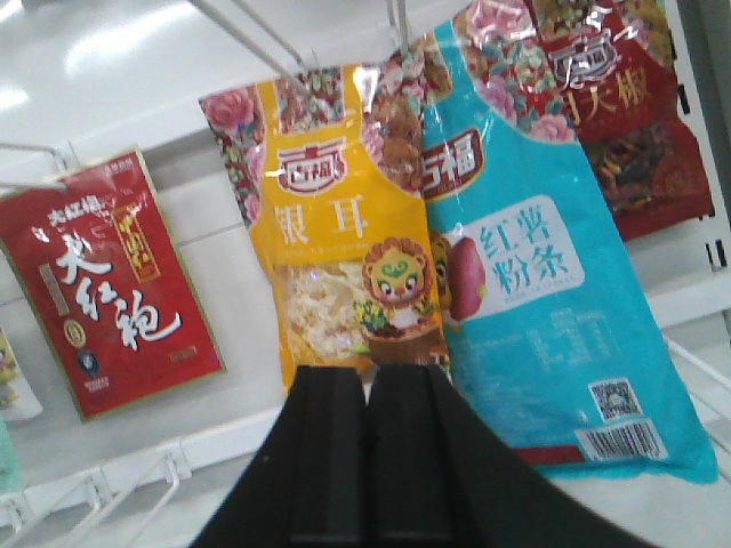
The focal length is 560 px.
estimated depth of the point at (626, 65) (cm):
45.3
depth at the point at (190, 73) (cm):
52.7
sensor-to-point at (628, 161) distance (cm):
46.3
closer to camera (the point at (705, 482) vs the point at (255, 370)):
point at (705, 482)
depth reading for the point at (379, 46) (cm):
48.8
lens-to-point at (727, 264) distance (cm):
53.7
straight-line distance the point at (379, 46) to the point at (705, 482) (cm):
42.0
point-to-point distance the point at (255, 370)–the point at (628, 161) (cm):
39.6
